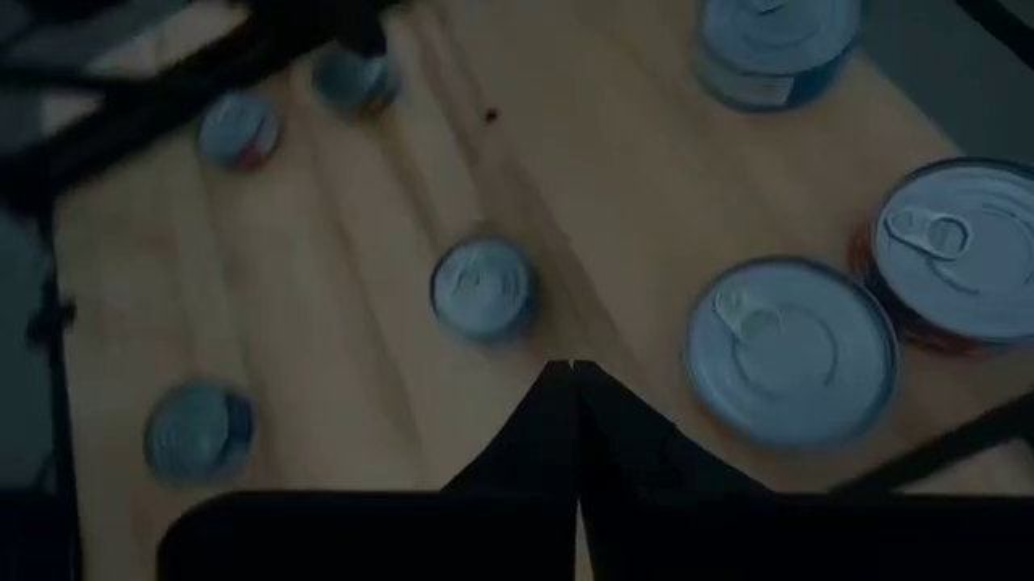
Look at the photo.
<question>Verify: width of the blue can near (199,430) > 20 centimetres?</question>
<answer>nope</answer>
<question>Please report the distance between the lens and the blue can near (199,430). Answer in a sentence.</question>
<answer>It's 44.6 centimetres away.</answer>
